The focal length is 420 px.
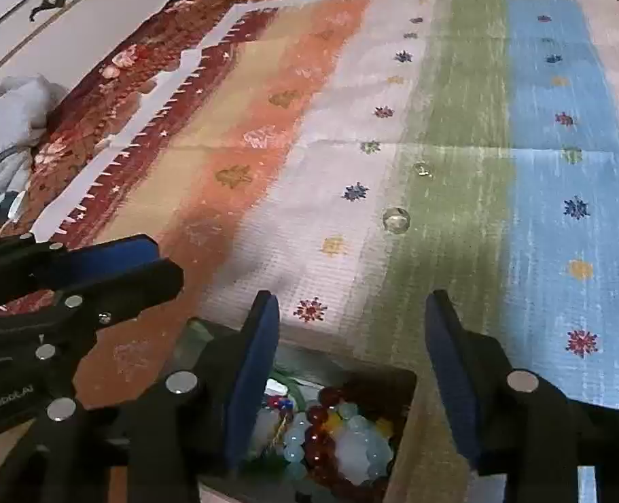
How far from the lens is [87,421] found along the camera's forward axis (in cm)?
7.3

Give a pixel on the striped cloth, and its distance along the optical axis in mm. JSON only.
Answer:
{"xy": [578, 142], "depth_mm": 315}

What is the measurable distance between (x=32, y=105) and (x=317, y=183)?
0.56 meters

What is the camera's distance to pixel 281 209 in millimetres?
375

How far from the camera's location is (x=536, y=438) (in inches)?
2.41

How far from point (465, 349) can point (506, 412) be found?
0.02 metres

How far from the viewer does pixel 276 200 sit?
38.2 centimetres

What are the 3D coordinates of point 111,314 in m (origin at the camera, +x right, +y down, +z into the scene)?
(-0.073, 0.025, 0.141)

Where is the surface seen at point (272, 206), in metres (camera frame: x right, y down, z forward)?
(-0.034, -0.041, 0.380)

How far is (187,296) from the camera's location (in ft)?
1.11

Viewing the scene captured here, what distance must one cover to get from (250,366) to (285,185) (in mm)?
310

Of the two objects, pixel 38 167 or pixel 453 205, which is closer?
pixel 453 205

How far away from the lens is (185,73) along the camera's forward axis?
0.62 metres

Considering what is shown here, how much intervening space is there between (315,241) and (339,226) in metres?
0.02

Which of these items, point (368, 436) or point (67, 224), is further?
point (67, 224)

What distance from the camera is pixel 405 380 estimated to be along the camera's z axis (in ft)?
0.65

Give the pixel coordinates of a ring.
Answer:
(396, 219)

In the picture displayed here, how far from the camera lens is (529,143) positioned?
0.33m

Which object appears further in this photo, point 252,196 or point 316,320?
point 252,196
